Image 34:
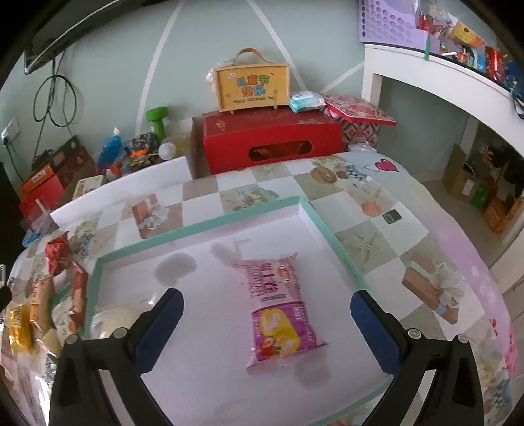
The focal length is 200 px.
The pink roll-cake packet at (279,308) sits 14.9 cm from the camera.
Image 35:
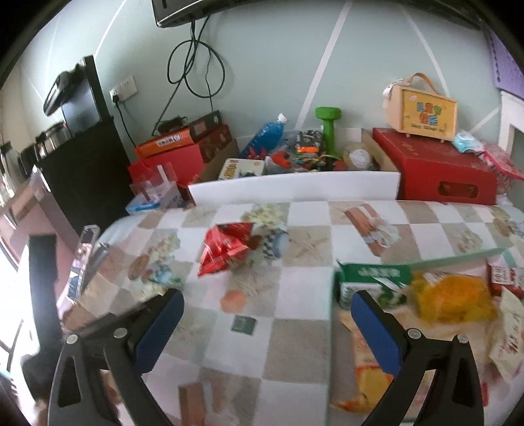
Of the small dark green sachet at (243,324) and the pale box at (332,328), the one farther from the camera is the small dark green sachet.
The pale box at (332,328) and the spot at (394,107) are 55.1 cm apart.
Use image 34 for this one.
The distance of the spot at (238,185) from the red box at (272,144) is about 17.2 cm.
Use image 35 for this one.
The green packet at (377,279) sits 15.7 cm from the camera.
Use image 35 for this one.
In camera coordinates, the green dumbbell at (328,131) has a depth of 50.0 cm.
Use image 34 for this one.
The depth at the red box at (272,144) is 42.5 cm.
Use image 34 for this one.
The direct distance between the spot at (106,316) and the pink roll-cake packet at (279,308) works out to 16.1 cm.
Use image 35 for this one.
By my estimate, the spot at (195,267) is 26.7 cm from the camera.
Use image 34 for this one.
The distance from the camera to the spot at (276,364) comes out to 13.3 cm.
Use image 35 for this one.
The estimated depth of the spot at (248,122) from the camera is 58.2 cm.
